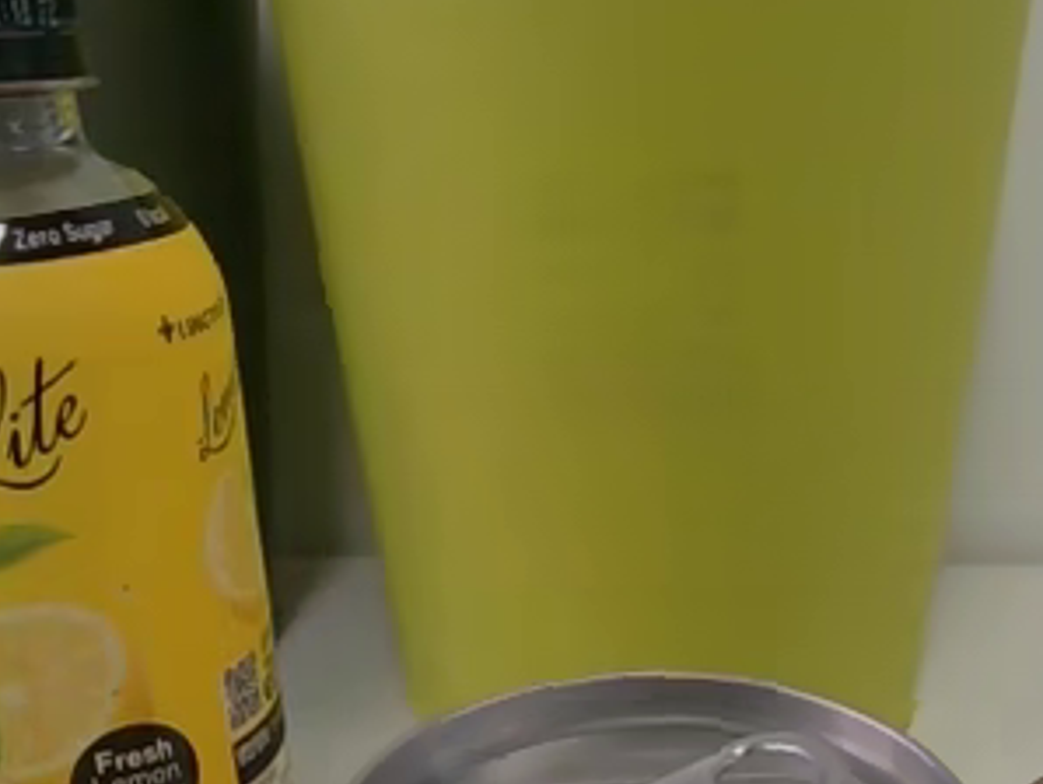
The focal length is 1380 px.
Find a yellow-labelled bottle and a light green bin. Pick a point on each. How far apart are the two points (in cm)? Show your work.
Yellow-labelled bottle: pixel (33, 414), depth ≈ 19.8 cm
Light green bin: pixel (645, 232), depth ≈ 29.3 cm
Difference across the image ≈ 10.5 cm
Depth difference = 29.3 − 19.8 = 9.5 cm
Total distance = √(difference across the image² + depth difference²) = √(10.5² + 9.5²) = 14.2 cm
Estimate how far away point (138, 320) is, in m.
0.202
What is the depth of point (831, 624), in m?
0.352
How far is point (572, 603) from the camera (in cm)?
33.9
